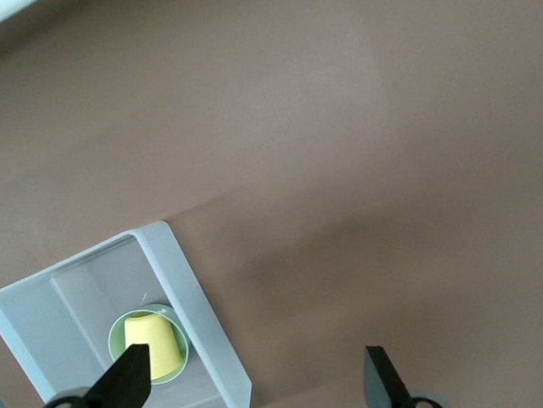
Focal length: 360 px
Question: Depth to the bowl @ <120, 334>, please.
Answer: 0.552 meters

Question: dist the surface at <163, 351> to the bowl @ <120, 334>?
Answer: 0.077 meters

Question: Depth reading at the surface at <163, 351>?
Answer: 0.530 meters

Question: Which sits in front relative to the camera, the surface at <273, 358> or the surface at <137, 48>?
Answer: The surface at <137, 48>

